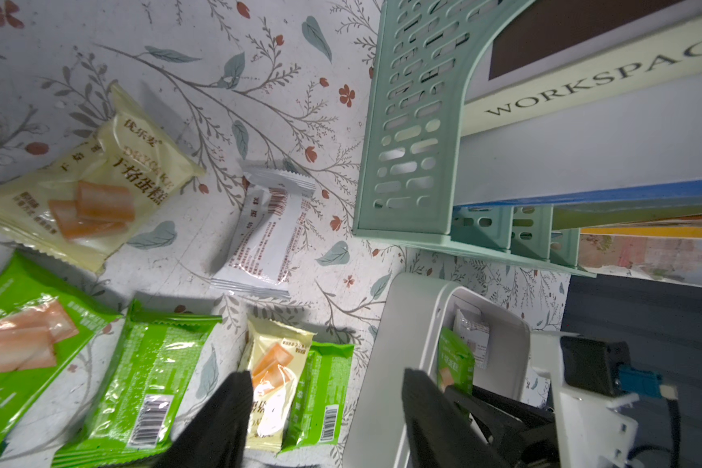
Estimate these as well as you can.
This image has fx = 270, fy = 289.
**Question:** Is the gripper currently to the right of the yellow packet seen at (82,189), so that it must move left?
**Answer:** Yes

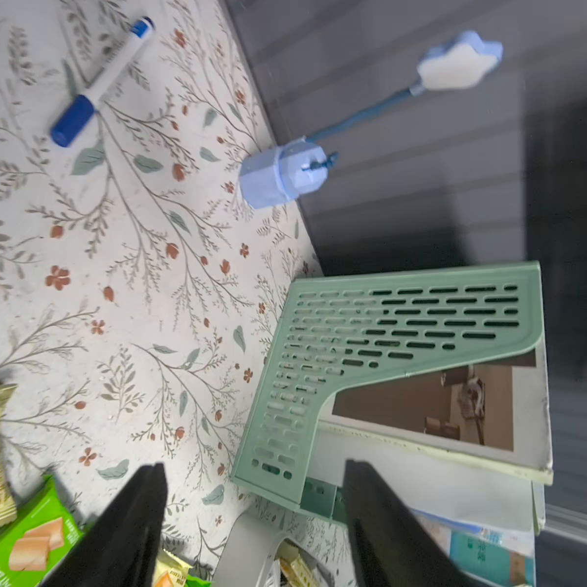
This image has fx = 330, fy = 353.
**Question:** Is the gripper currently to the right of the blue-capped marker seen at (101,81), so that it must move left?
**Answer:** Yes

